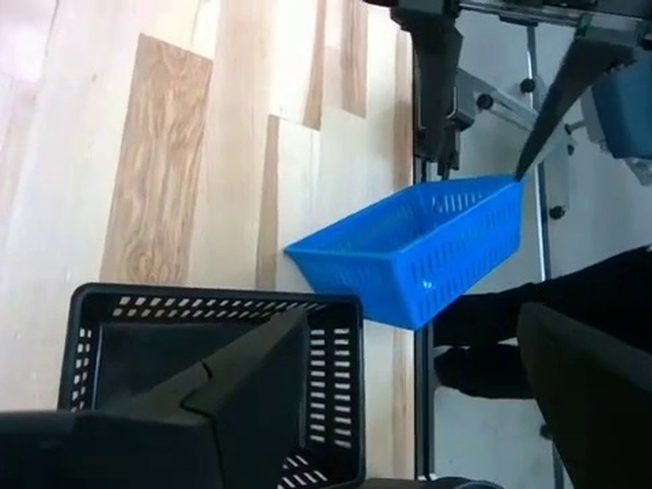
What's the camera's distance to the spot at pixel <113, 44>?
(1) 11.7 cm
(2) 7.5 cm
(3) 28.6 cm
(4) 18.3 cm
(3)

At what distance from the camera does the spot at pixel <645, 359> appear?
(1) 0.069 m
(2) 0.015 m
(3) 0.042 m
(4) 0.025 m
(1)

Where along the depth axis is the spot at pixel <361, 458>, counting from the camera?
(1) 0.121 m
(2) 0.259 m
(2)

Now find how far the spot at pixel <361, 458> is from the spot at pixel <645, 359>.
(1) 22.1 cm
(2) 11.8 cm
(1)

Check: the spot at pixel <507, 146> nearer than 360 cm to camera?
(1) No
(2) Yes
(2)

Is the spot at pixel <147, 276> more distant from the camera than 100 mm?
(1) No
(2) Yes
(2)

